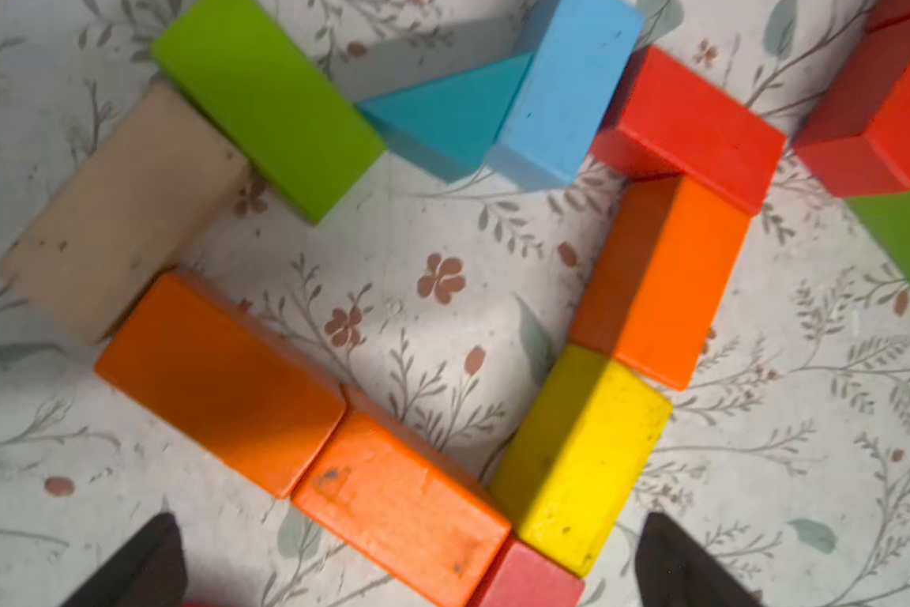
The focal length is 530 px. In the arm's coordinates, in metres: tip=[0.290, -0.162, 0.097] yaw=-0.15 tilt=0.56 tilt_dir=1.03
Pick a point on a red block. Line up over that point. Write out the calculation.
Red block: at (673, 128)
Going straight down, the gripper lands at: (364, 443)
Offset right in the picture ≈ 0.098 m
Offset up in the picture ≈ 0.086 m
Picture right, in the arm's axes = (cos(yaw), sin(yaw)) = (cos(-0.15), sin(-0.15)) = (0.989, -0.149)
Picture up, in the arm's axes = (-sin(yaw), cos(yaw)) = (0.149, 0.989)
Move = offset right × picture right + offset up × picture up = 0.098 × (0.989, -0.149) + 0.086 × (0.149, 0.989) = (0.110, 0.070) m
Target = tip + move = (0.290, -0.162) + (0.110, 0.070) = (0.400, -0.092) m
Length of the move = √(0.110² + 0.070²) = 0.130 m
Already lined up (within 0.02 m)? 0.130 ≥ 0.02, so no
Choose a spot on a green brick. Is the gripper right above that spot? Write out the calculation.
Green brick: at (226, 52)
Going straight down, the gripper lands at: (364, 443)
Offset right in the picture ≈ -0.036 m
Offset up in the picture ≈ 0.098 m
Picture right, in the arm's axes = (cos(yaw), sin(yaw)) = (cos(-0.15), sin(-0.15)) = (0.989, -0.149)
Picture up, in the arm's axes = (-sin(yaw), cos(yaw)) = (0.149, 0.989)
Move = offset right × picture right + offset up × picture up = -0.036 × (0.989, -0.149) + 0.098 × (0.149, 0.989) = (-0.021, 0.102) m
Target = tip + move = (0.290, -0.162) + (-0.021, 0.102) = (0.269, -0.060) m
Length of the move = √((-0.021)² + 0.102²) = 0.104 m
Lined up (within 0.02 m)? 0.104 ≥ 0.02, so no
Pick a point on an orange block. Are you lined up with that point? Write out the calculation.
Orange block: at (663, 269)
Going straight down, the gripper lands at: (364, 443)
Offset right in the picture ≈ 0.095 m
Offset up in the picture ≈ 0.044 m
Picture right, in the arm's axes = (cos(yaw), sin(yaw)) = (cos(-0.15), sin(-0.15)) = (0.989, -0.149)
Picture up, in the arm's axes = (-sin(yaw), cos(yaw)) = (0.149, 0.989)
Move = offset right × picture right + offset up × picture up = 0.095 × (0.989, -0.149) + 0.044 × (0.149, 0.989) = (0.101, 0.029) m
Target = tip + move = (0.290, -0.162) + (0.101, 0.029) = (0.391, -0.133) m
Length of the move = √(0.101² + 0.029²) = 0.105 m
Lined up (within 0.02 m)? 0.105 ≥ 0.02, so no
